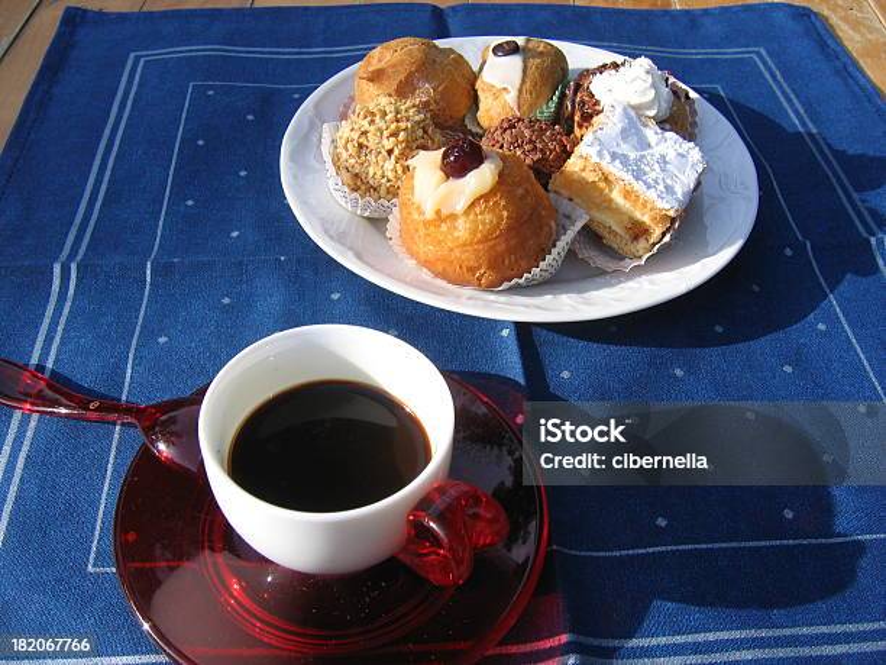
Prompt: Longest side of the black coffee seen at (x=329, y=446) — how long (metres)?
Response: 0.056 m.

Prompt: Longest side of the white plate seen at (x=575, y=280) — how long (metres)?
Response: 0.177 m.

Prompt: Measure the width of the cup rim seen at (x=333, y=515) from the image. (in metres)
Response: It's about 0.068 m across.

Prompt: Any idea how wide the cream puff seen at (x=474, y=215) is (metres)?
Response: Something like 0.060 m.

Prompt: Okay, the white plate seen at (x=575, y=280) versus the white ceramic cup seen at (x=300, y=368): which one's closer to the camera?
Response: The white ceramic cup is closest.

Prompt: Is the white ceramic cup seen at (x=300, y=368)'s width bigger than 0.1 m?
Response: No.

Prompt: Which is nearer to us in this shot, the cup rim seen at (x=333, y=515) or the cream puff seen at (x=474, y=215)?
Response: The cup rim is nearer the lens.

